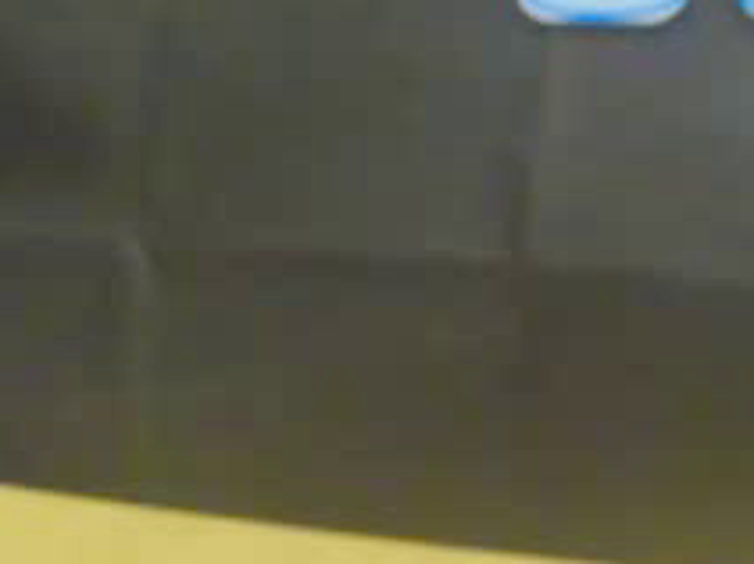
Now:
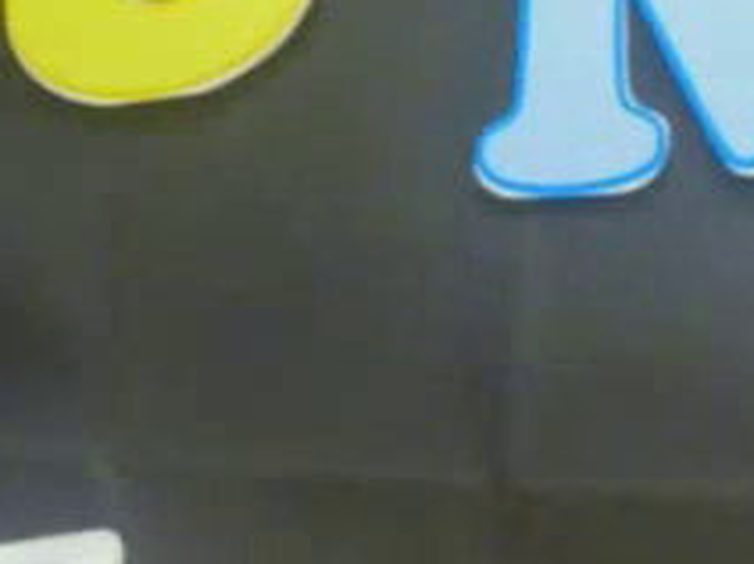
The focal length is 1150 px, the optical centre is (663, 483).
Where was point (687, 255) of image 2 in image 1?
[699, 79]
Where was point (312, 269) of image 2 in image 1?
[356, 76]
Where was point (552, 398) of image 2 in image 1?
[569, 195]
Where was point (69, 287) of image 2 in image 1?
[112, 88]
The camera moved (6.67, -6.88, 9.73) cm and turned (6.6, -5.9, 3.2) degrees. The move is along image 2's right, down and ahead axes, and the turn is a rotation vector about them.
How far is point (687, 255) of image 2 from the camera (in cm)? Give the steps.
In image 1: (699, 79)
Lens distortion: too large to triangulate
Estimated depth ~ 59.1 cm
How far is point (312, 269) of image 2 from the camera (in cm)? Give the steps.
In image 1: (356, 76)
Lens distortion: too large to triangulate
Estimated depth ~ 66.1 cm
